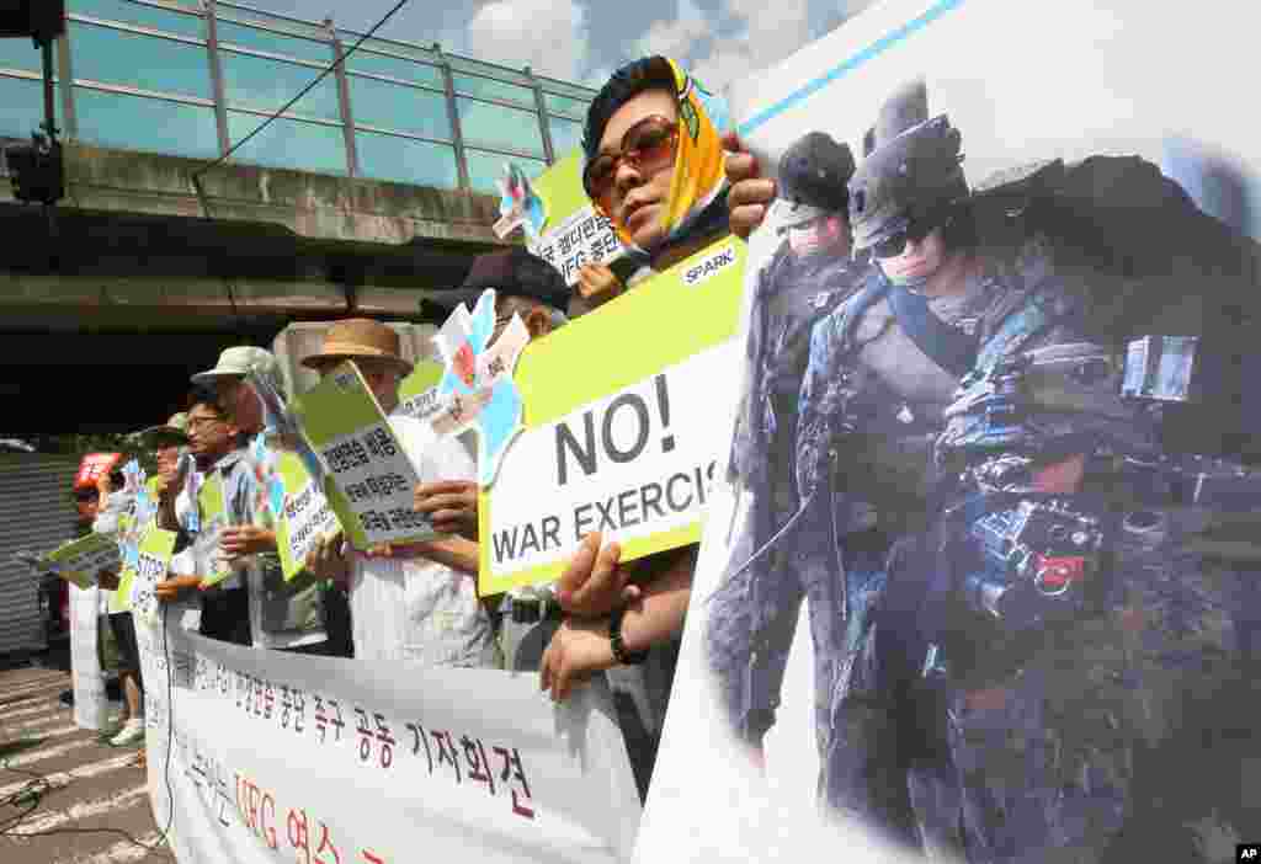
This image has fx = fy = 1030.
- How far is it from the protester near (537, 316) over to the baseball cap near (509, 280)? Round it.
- 0.1 metres
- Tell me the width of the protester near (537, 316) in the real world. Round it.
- 0.4 metres
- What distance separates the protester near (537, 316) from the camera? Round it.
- 1.9 metres
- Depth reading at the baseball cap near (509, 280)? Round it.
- 1.9 metres
